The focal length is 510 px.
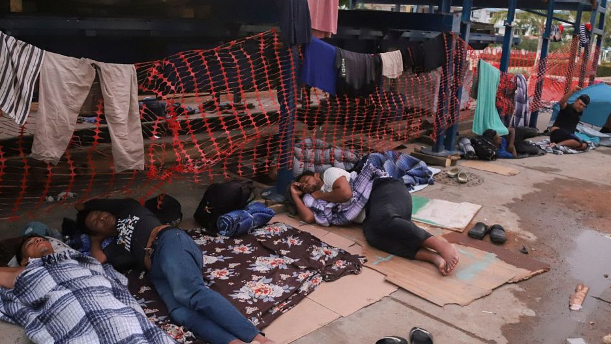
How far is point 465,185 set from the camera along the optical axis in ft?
23.5

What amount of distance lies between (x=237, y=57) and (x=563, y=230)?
4350 millimetres

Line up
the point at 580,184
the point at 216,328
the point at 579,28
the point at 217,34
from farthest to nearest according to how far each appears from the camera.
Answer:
the point at 579,28, the point at 580,184, the point at 217,34, the point at 216,328

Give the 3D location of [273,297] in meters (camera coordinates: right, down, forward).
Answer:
(-0.24, 0.96, 3.90)

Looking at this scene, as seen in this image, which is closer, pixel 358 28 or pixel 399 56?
pixel 399 56

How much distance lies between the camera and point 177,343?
315 centimetres

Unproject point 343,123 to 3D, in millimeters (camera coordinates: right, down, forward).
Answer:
(686, -868, 9026)

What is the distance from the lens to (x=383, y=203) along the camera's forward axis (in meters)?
4.98

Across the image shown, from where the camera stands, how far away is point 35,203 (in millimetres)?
5646

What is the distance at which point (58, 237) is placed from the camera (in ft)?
14.9

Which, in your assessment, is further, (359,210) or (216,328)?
(359,210)

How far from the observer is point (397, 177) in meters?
6.97

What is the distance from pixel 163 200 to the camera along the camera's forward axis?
519 cm

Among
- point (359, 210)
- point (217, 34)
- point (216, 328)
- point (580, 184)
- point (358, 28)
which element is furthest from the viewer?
point (358, 28)

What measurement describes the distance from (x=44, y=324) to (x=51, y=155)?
136 centimetres

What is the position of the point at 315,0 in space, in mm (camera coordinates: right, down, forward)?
(112, -1924, 5710)

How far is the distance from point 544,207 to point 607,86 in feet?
20.3

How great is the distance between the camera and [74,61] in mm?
3941

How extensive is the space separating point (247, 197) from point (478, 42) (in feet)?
28.5

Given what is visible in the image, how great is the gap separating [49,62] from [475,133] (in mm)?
7072

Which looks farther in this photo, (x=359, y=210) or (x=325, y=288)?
(x=359, y=210)

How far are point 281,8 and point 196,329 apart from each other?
3322mm

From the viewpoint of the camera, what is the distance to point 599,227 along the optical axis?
5862mm
